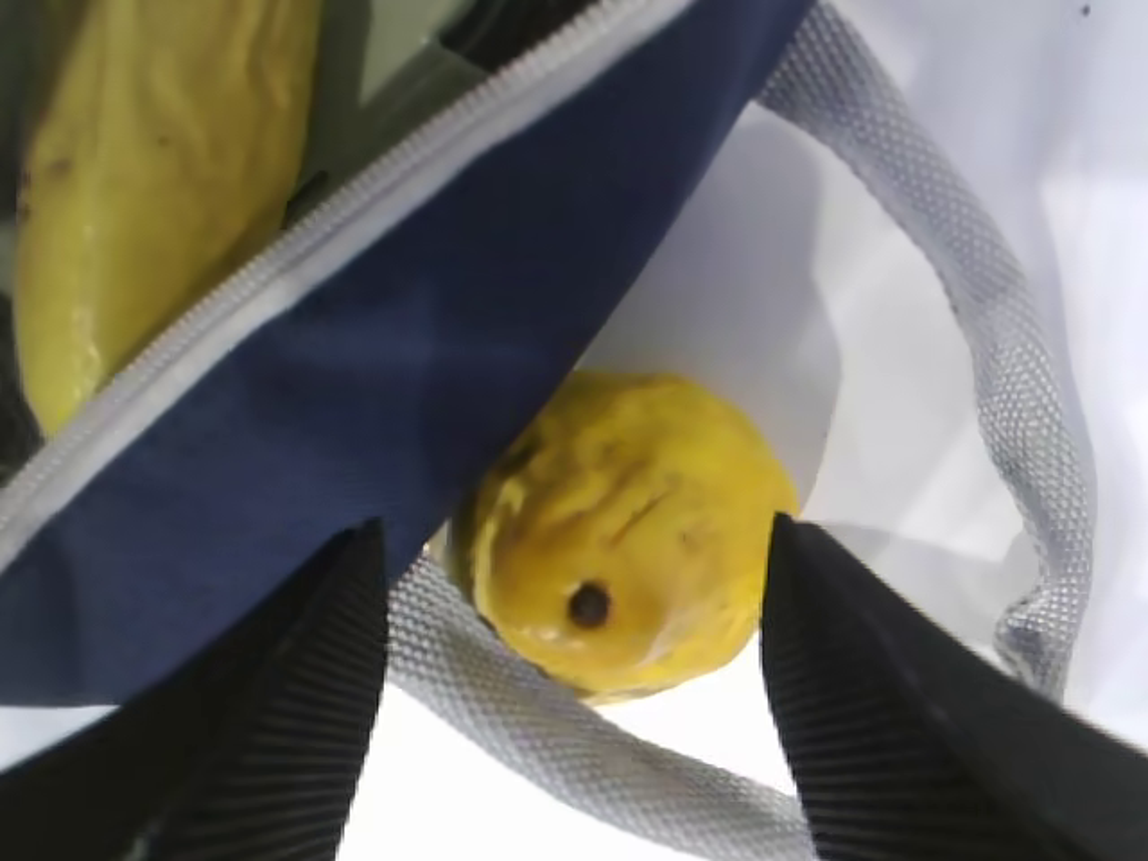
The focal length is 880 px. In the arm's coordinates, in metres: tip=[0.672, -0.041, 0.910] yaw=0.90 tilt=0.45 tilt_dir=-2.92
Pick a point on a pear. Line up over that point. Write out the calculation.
Pear: pixel (630, 521)
Going straight down, the gripper lands at: (606, 545)
Offset right in the image ≈ 0.002 m
Offset up in the image ≈ 0.003 m
Image right, in the arm's axes = (cos(yaw), sin(yaw)) = (cos(0.90), sin(0.90)) = (0.622, 0.783)
Image up, in the arm's axes = (-sin(yaw), cos(yaw)) = (-0.783, 0.622)
Move = offset right * image right + offset up * image up = 0.002 * (0.622, 0.783) + 0.003 * (-0.783, 0.622) = (-0.001, 0.003) m
New position = tip + move = (0.672, -0.041) + (-0.001, 0.003) = (0.671, -0.038) m
Distance to move = sqrt((-0.001)^2 + 0.003^2) = 0.003 m
Already lined up (within 0.02 m)? 0.003 < 0.02, so yes
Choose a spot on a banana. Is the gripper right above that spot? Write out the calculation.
Banana: pixel (144, 198)
Going straight down, the gripper lands at: (606, 545)
Offset right in the image ≈ -0.065 m
Offset up in the image ≈ 0.053 m
Image right, in the arm's axes = (cos(yaw), sin(yaw)) = (cos(0.90), sin(0.90)) = (0.622, 0.783)
Image up, in the arm's axes = (-sin(yaw), cos(yaw)) = (-0.783, 0.622)
Move = offset right * image right + offset up * image up = -0.065 * (0.622, 0.783) + 0.053 * (-0.783, 0.622) = (-0.082, -0.018) m
New position = tip + move = (0.672, -0.041) + (-0.082, -0.018) = (0.590, -0.059) m
Distance to move = sqrt((-0.082)^2 + (-0.018)^2) = 0.084 m
Lined up (within 0.02 m)? 0.084 >= 0.02, so no
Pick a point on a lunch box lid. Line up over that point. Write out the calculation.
Lunch box lid: pixel (386, 65)
Going straight down, the gripper lands at: (606, 545)
Offset right in the image ≈ -0.049 m
Offset up in the image ≈ 0.079 m
Image right, in the arm's axes = (cos(yaw), sin(yaw)) = (cos(0.90), sin(0.90)) = (0.622, 0.783)
Image up, in the arm's axes = (-sin(yaw), cos(yaw)) = (-0.783, 0.622)
Move = offset right * image right + offset up * image up = -0.049 * (0.622, 0.783) + 0.079 * (-0.783, 0.622) = (-0.092, 0.011) m
New position = tip + move = (0.672, -0.041) + (-0.092, 0.011) = (0.580, -0.030) m
Distance to move = sqrt((-0.092)^2 + 0.011^2) = 0.093 m
Already lined up (within 0.02 m)? 0.093 >= 0.02, so no
